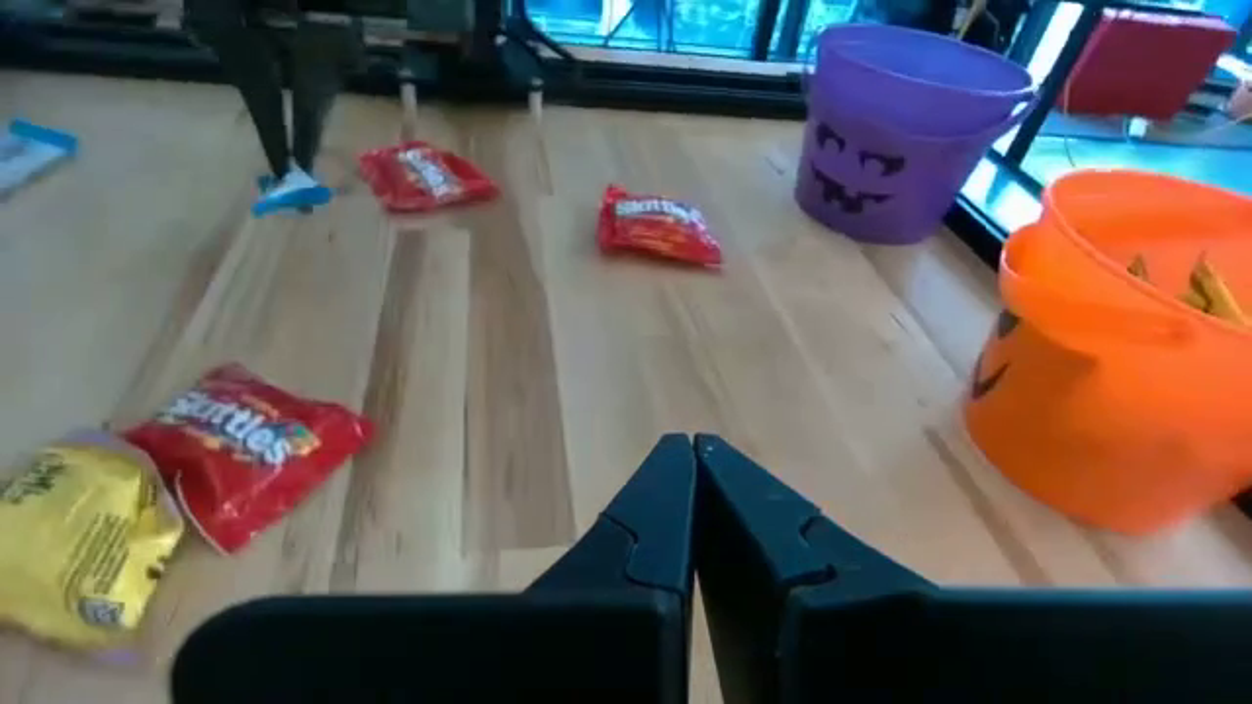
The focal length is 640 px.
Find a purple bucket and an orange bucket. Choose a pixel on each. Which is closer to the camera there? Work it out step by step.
Purple bucket: at (885, 173), depth ≈ 41.9 cm
Orange bucket: at (1110, 388), depth ≈ 24.2 cm
Comparison: 24.2 < 41.9
Closer: orange bucket
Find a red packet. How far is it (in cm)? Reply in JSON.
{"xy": [245, 442], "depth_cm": 24.3}
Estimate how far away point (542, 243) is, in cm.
40.1
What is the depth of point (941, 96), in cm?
37.4
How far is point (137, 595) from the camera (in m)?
0.190
